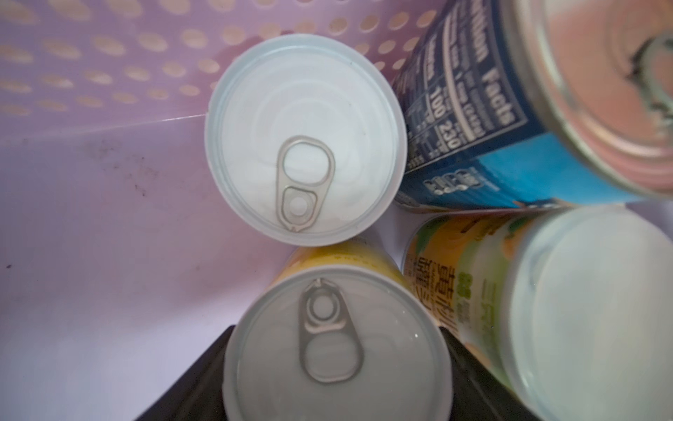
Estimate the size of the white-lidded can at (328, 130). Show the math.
Physical size ≈ 7.4 cm
Opposite edges: (214, 178), (397, 102)
Size in the image = √((397 − 214)² + (178 − 102)²) = 198 px
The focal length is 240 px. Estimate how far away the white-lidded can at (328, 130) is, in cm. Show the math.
Distance = focal length × physical size ÷ size in the image = 240 × 7.4 ÷ 198 = 9.0 cm
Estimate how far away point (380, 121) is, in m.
0.094
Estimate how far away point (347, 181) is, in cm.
9.1
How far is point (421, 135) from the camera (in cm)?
9.1
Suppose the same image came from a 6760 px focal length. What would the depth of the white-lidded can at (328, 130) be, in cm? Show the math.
Distance = focal length × physical size ÷ size in the image = 6760 × 7.4 ÷ 198 = 252.6 cm
